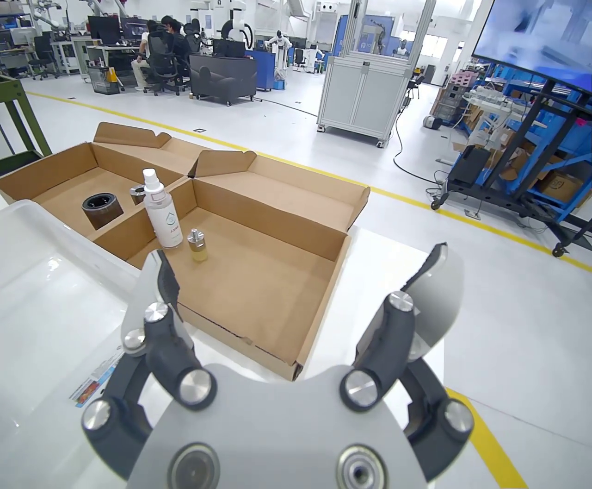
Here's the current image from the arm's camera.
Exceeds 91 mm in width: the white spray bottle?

No

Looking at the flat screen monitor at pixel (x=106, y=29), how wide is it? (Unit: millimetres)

469 mm

